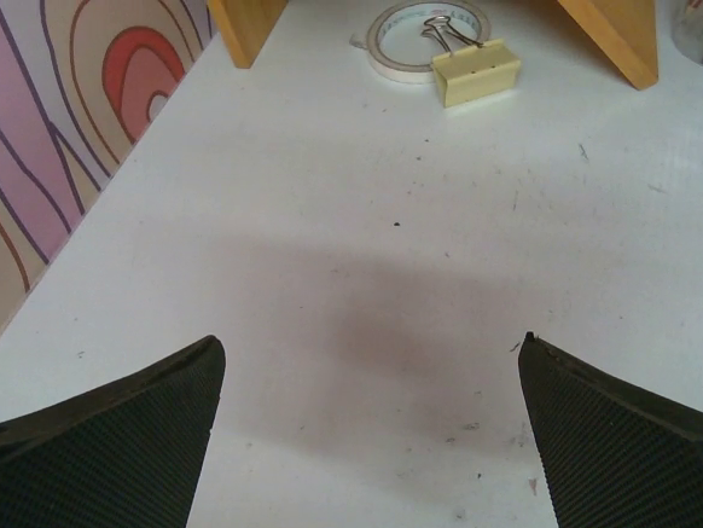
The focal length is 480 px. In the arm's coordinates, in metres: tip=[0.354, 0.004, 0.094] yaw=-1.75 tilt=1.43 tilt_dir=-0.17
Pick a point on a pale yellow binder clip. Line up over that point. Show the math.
Pale yellow binder clip: at (470, 73)
Going straight down, the gripper lands at: (392, 423)
Gap right in the picture: about 0.057 m
Gap up in the picture: about 0.216 m
Picture right, in the arm's axes = (cos(yaw), sin(yaw)) = (cos(-1.75), sin(-1.75)) = (-0.178, -0.984)
Picture up, in the arm's axes = (-sin(yaw), cos(yaw)) = (0.984, -0.178)
Move = gap right * picture right + gap up * picture up = 0.057 * (-0.178, -0.984) + 0.216 * (0.984, -0.178) = (0.202, -0.095) m
Target = tip + move = (0.354, 0.004) + (0.202, -0.095) = (0.556, -0.091) m
Length of the move = sqrt(0.202^2 + (-0.095)^2) = 0.223 m
Lined up before moving (within 0.02 m)? 0.223 >= 0.02, so no
